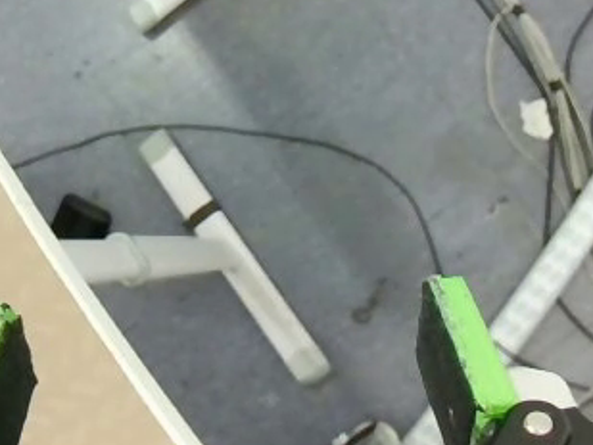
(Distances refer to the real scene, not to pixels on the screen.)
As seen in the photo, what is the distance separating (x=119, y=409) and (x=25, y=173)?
1091mm

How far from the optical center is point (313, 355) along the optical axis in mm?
1151

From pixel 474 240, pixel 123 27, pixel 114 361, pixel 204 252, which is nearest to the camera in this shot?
pixel 114 361

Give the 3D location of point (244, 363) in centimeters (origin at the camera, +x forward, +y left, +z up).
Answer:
(120.3, 8.8, -24.7)

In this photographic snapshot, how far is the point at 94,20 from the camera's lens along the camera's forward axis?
1275 mm

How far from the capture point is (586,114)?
3.636 ft

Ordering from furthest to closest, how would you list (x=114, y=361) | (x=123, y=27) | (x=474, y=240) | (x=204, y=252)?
1. (x=123, y=27)
2. (x=474, y=240)
3. (x=204, y=252)
4. (x=114, y=361)

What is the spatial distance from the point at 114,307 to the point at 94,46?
19.65 inches

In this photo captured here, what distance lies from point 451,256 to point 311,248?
0.237m

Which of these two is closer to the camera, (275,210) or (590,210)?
(590,210)

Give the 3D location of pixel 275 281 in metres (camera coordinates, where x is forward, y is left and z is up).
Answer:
(1.198, 0.035, -0.101)

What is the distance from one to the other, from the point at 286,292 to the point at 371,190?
224mm

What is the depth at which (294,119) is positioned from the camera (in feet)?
3.931

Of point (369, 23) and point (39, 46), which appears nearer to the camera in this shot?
point (369, 23)

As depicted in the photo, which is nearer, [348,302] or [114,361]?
[114,361]

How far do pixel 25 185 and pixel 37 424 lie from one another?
106.2 cm

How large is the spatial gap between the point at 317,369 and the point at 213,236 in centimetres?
28.3

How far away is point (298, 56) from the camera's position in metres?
1.198

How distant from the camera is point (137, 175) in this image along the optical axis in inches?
49.25

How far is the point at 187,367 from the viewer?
122.2cm

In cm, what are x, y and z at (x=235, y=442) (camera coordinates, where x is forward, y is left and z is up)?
(120.3, 10.4, -39.3)

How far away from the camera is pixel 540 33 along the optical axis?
3.684 feet

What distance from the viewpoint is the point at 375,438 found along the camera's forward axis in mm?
1070
